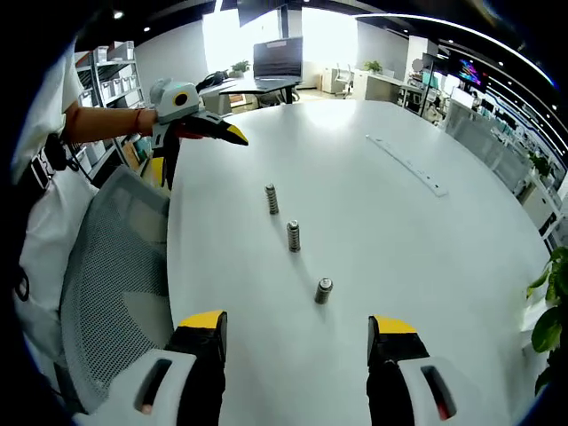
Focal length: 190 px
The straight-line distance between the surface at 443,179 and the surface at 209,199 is 59cm.
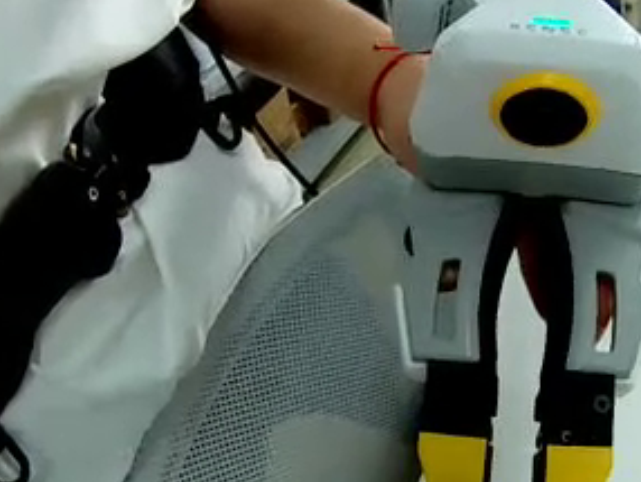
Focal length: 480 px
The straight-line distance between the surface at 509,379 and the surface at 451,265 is 23cm.
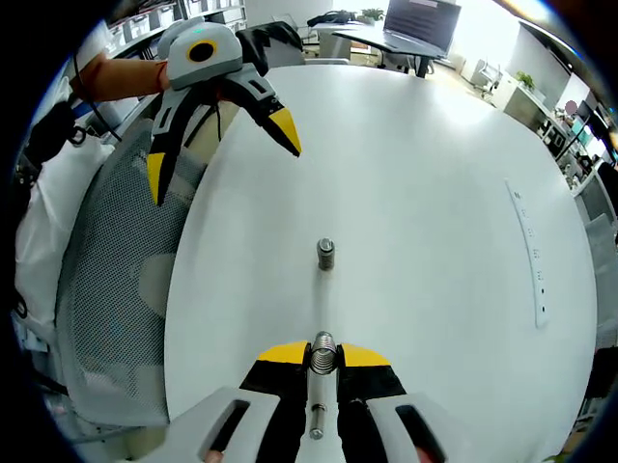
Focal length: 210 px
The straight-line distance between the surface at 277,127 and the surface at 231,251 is 15cm.
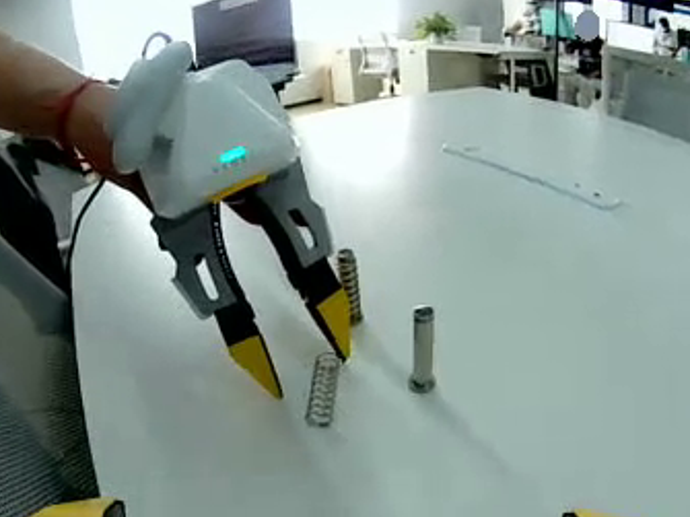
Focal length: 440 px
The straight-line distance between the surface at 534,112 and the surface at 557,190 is 52cm.
